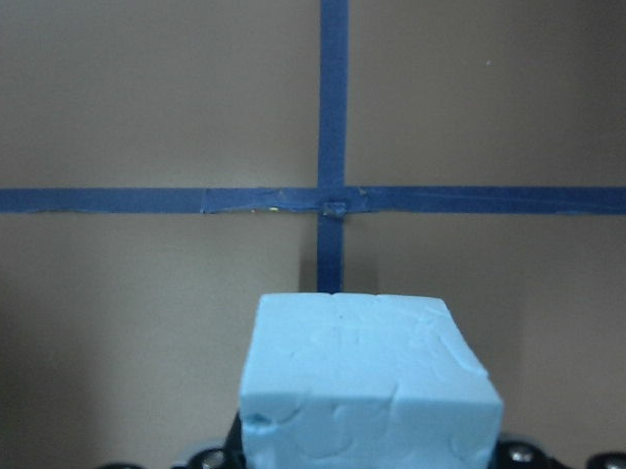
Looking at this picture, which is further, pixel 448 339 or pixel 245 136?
pixel 245 136

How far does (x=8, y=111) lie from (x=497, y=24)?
188mm

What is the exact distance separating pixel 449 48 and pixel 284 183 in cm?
7.6

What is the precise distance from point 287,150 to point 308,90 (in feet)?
0.076

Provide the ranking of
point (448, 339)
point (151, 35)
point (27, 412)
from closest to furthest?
point (448, 339) → point (151, 35) → point (27, 412)

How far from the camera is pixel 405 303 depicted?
159mm

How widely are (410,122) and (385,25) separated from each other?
0.035 m

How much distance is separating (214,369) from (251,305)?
3.2 cm

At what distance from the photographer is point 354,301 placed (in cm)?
16.0

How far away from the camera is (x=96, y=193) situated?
18.9cm

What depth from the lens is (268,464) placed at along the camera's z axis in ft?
0.370

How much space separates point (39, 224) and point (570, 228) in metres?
0.207

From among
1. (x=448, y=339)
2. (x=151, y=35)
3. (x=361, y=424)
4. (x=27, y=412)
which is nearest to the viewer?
(x=361, y=424)

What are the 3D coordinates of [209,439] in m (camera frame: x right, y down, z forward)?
(-0.043, 0.085, 0.196)

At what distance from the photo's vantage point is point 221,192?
0.602 ft

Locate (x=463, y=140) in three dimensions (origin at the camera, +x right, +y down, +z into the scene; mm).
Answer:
(54, -34, 172)

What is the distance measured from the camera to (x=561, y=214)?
0.564ft

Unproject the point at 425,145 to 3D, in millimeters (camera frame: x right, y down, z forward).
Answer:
(41, -33, 173)

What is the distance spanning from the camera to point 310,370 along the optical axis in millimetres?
118

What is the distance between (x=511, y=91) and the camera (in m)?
0.168

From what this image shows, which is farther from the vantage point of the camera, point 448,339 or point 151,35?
point 151,35

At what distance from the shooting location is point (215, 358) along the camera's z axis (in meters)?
0.194
